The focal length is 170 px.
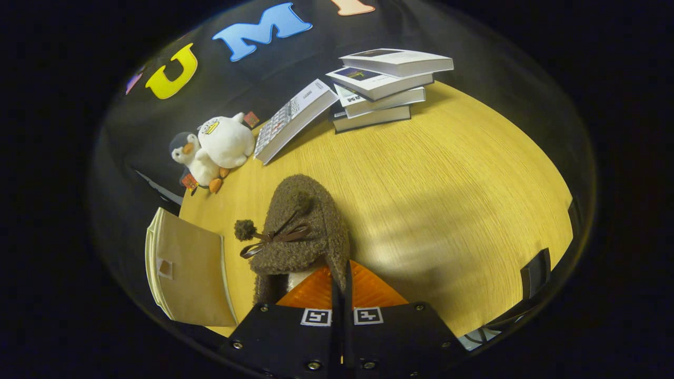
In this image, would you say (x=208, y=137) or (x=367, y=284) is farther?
(x=208, y=137)

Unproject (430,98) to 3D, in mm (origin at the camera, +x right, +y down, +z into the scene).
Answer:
(205, -261, 300)

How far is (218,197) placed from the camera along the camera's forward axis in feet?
1.400

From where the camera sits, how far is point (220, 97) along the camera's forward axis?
46.4cm

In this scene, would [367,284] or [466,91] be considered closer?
[367,284]

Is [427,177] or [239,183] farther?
[239,183]

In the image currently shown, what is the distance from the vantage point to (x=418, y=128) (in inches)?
10.87

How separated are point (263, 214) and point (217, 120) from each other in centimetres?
37.4

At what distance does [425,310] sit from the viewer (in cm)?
6.1

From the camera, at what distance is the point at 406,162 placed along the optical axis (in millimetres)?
257

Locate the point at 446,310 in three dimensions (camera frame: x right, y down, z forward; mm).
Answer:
(128, 161, 135)

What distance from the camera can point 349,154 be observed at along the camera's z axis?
1.002 ft

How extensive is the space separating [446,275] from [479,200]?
0.124 metres

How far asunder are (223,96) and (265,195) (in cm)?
59.1

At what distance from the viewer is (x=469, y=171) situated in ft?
0.689

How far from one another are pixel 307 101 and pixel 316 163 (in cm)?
16.2

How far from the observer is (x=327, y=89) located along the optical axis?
28.0cm

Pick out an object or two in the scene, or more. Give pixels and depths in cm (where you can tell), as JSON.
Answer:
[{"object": "wooden table", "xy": [447, 200], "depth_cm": 20.4}, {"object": "beige storage box", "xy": [184, 273]}, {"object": "book", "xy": [292, 121], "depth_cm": 31.8}, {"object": "brown fuzzy shoe", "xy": [303, 231]}]
